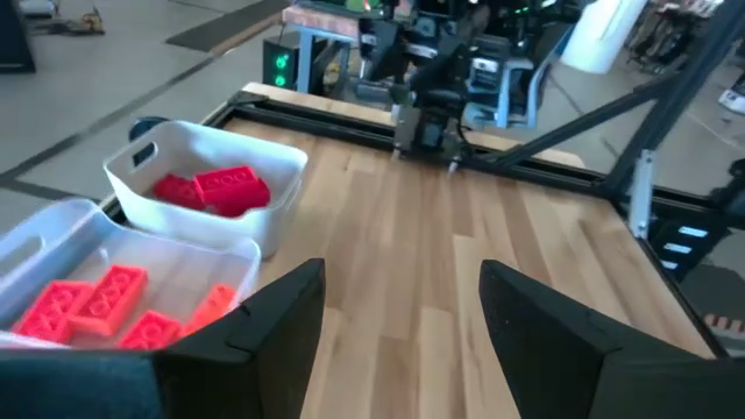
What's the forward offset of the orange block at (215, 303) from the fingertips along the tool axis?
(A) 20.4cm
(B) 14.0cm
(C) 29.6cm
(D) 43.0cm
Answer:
A
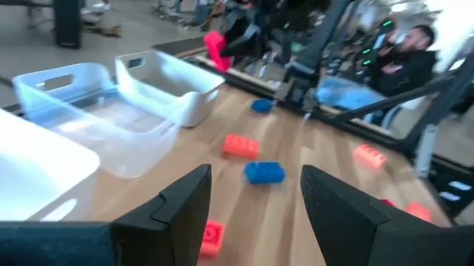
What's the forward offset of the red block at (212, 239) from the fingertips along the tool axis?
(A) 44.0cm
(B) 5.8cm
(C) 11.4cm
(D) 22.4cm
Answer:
C
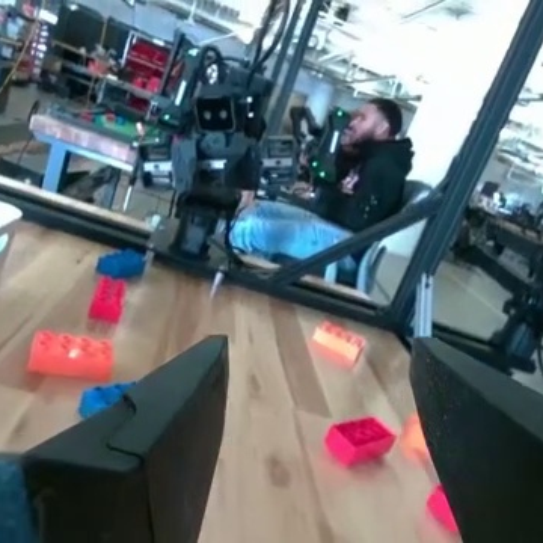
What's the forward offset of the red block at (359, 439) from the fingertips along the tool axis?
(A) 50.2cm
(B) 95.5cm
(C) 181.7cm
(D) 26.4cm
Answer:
D
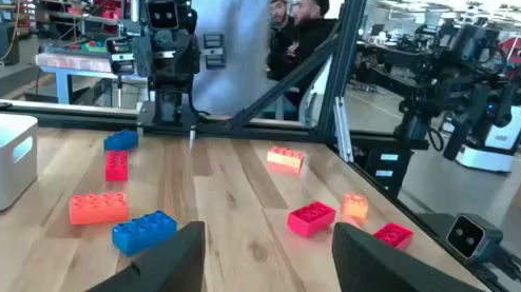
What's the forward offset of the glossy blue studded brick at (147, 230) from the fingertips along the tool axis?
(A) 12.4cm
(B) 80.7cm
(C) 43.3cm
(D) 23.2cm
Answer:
D
